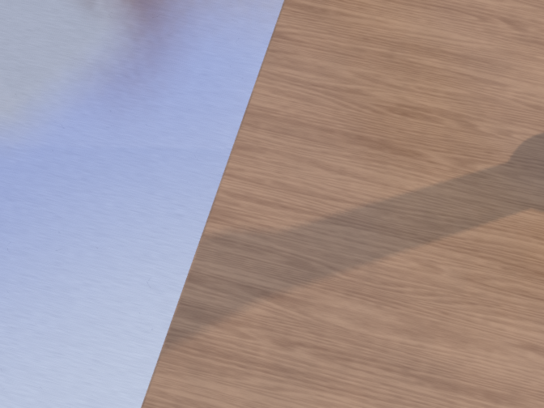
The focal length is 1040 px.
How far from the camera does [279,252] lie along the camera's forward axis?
2.617 feet

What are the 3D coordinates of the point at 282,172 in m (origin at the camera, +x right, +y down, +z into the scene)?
(0.008, -0.025, 0.830)

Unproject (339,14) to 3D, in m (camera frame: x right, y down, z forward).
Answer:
(0.058, -0.164, 0.900)

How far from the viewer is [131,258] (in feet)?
6.05

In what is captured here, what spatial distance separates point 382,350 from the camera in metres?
0.76

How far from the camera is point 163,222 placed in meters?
1.87

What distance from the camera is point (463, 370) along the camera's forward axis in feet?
2.46

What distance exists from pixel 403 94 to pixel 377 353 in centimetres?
22.6

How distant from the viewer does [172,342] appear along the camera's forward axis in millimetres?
768

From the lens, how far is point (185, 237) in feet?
6.10

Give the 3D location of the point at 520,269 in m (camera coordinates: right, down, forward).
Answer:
(0.188, 0.049, 0.783)

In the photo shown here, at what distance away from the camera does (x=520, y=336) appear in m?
0.76

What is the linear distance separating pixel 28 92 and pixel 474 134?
52.96 inches

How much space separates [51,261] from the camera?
1.85 m
